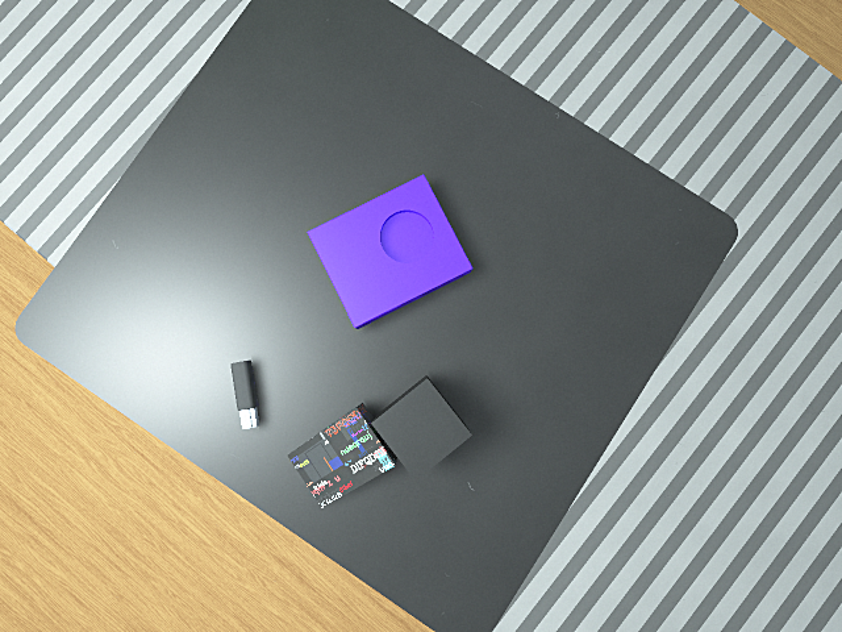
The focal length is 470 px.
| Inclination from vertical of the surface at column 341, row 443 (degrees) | 63 |
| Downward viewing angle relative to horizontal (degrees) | 85 |
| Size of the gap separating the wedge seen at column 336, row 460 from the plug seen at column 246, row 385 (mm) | 33 |
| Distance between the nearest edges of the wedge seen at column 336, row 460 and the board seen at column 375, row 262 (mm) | 60 |
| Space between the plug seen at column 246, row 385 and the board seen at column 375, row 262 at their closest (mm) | 89 |
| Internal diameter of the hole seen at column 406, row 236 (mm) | 43 |
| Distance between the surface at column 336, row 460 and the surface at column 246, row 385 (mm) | 93 |
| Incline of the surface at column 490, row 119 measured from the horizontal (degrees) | 0 |
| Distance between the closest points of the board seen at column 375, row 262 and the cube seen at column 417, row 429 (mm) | 59 |
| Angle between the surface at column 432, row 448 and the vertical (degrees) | 90 |
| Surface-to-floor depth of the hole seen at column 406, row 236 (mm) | 6 |
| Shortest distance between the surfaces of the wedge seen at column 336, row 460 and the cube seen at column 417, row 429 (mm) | 5 |
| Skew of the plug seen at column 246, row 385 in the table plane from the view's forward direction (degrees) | 10 |
